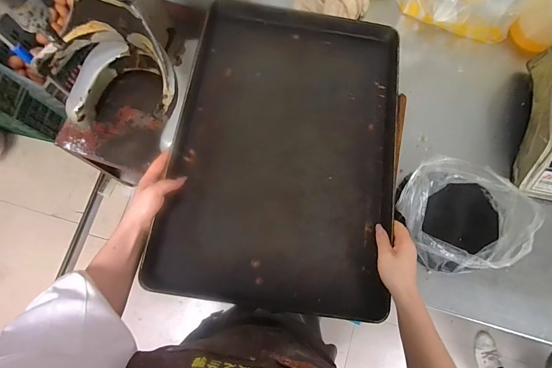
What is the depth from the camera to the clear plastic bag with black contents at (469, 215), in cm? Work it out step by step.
Opposite edges: (397, 211), (542, 211)
Actual size across the line of sight ≈ 29.9 cm
Apparent size = 542 - 397 = 145 px
Focal length ≈ 310 px
Distance from the camera = focal length * actual size / apparent size = 310 * 29.9 / 145 = 63.9 cm
